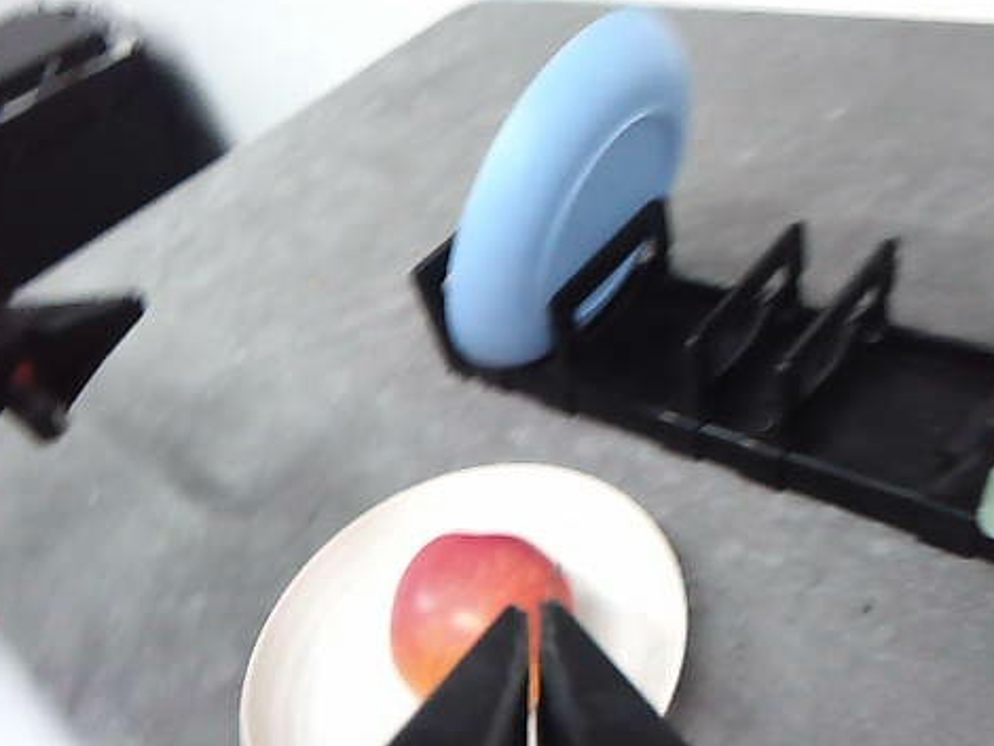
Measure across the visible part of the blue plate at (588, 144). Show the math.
Actual size: about 19.0 cm
Edges: (451, 337), (674, 36)
Apparent size = sqrt((674 - 451)^2 + (337 - 36)^2) = 375 px
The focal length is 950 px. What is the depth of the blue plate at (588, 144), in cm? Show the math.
Depth = focal length * actual size / apparent size = 950 * 19.0 / 375 = 48.1 cm
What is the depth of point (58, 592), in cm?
54.8
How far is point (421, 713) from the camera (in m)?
0.09
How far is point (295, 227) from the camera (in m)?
0.80
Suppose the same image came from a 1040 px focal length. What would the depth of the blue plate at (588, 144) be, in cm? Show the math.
Depth = focal length * actual size / apparent size = 1040 * 19.0 / 375 = 52.7 cm
